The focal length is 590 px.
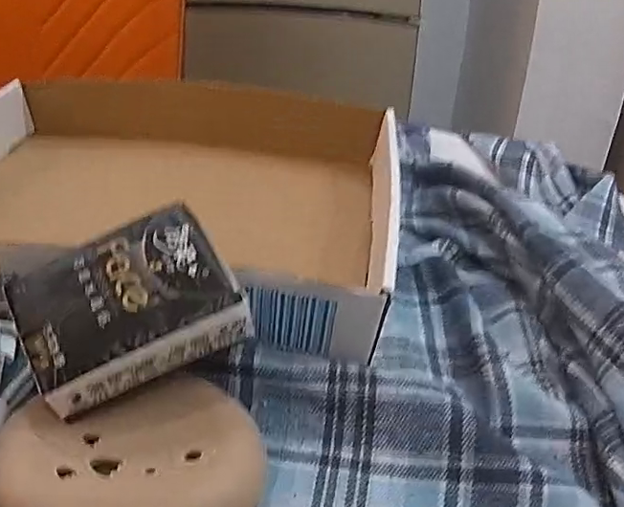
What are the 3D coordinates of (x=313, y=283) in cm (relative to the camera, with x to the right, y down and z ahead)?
(0.0, 1.0, 19.4)

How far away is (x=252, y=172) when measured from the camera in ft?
1.098

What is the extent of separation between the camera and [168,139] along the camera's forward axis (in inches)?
14.23

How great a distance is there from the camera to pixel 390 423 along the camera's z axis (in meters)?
0.190

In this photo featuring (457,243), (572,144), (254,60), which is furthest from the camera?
(572,144)

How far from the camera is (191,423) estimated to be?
161mm

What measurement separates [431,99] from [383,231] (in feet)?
4.794

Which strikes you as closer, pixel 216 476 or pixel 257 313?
pixel 216 476

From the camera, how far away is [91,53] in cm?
60.7

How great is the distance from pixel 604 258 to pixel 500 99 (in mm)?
1093

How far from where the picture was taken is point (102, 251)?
0.171 meters

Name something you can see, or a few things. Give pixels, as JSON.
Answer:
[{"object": "cardboard box", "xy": [382, 232]}]

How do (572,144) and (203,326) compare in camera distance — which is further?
(572,144)

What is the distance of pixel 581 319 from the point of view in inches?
9.07

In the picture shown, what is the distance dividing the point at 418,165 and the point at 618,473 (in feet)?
0.705

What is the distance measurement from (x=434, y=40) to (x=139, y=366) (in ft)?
5.050

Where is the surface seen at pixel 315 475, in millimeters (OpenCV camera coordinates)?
(2, 69, 176)

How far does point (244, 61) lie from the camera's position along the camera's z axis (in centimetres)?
103.4
